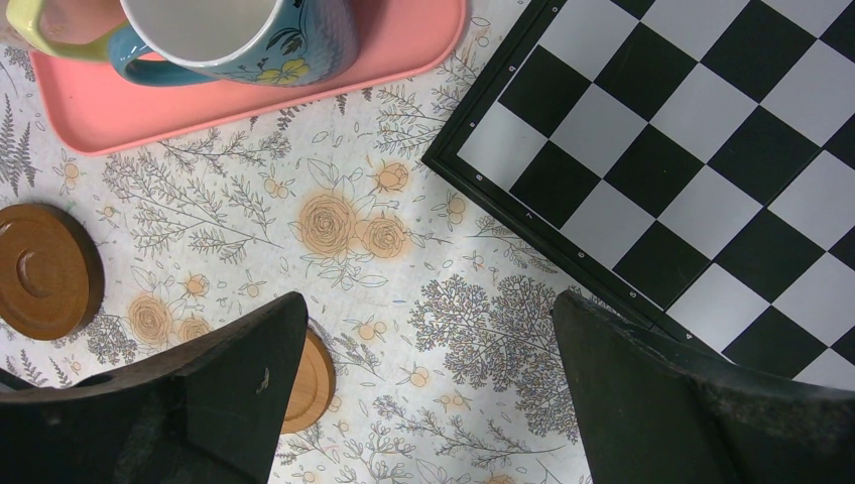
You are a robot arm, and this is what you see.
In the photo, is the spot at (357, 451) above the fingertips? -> No.
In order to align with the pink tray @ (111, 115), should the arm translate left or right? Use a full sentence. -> In this image, the pink tray sits on the gripper's left.
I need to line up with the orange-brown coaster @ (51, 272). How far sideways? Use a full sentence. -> Seen from the wrist camera, the orange-brown coaster @ (51, 272) is offset from the fingertips by 0.299 m to the left.
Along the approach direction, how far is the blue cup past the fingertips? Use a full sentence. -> Ignoring sideways offset, the blue cup is ahead of the fingertips along the gripper's pointing direction by 0.093 m.
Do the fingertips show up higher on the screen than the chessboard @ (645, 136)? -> No.
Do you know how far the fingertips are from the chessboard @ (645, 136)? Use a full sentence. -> The distance separating the chessboard from the fingertips is 0.154 m.
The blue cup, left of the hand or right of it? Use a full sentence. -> The blue cup lies to the gripper's left.
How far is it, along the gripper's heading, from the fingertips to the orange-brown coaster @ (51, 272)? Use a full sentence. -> The forward offset of the orange-brown coaster @ (51, 272) from the gripper's fingertips along the gripper's pointing direction is 0.120 m.
